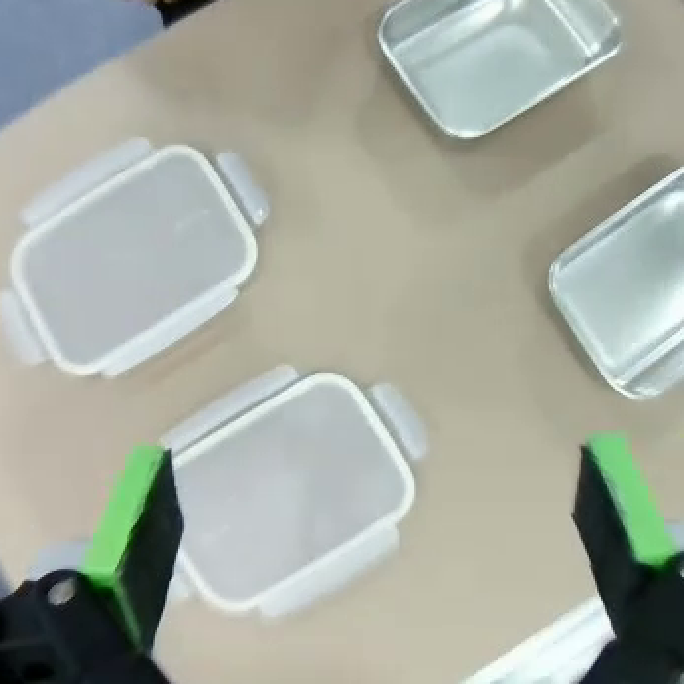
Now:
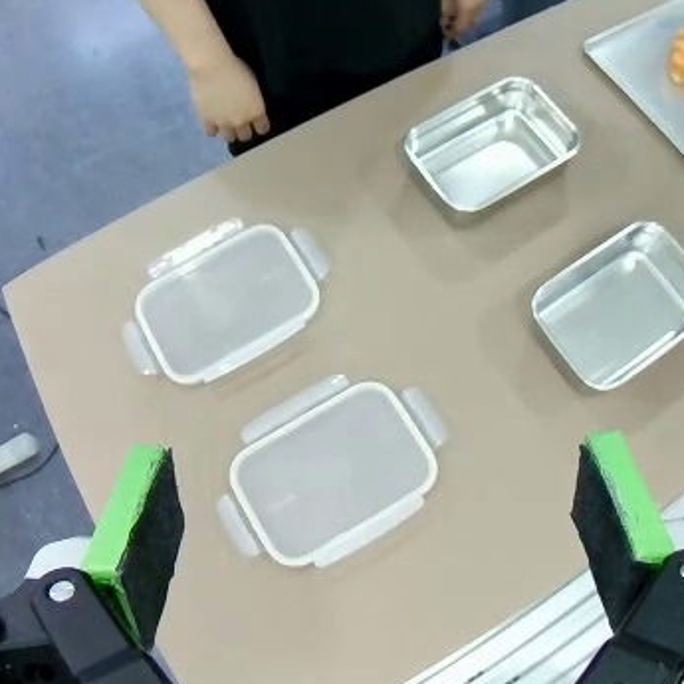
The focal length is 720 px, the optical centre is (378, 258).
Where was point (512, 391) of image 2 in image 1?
[515, 384]
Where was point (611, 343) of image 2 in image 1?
[643, 323]
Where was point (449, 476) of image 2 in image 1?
[429, 499]
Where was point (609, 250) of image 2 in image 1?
[653, 198]
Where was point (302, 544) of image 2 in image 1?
[245, 584]
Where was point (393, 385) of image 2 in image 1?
[358, 378]
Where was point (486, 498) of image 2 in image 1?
[478, 525]
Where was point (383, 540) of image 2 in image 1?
[347, 578]
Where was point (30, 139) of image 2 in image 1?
out of view
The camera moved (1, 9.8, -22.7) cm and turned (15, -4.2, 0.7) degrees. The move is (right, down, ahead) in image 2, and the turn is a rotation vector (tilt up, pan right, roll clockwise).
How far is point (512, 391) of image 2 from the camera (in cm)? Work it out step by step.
Same point in image 1: (515, 384)
Lens distortion: small
With the camera's turn undone = (515, 384) rotated by (-15, 4.2, -0.7) degrees = (588, 595)
Disparity in y = 595 − 391 = 204 px
Pixels from centre = 595 − 258 = 337 px
Depth = (focal length × move down − pixels from centre × move ahead) ÷ disparity = (720 × 9.8 − 337 × (-22.7)) ÷ 204 = (7056 − (-7649.9)) ÷ 204 = 14705.9 ÷ 204 = 72.1 cm
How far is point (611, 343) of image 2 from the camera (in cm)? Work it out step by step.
Same point in image 1: (643, 323)
Lens distortion: too large to triangulate
Depth by eye ≈ 74.1 cm
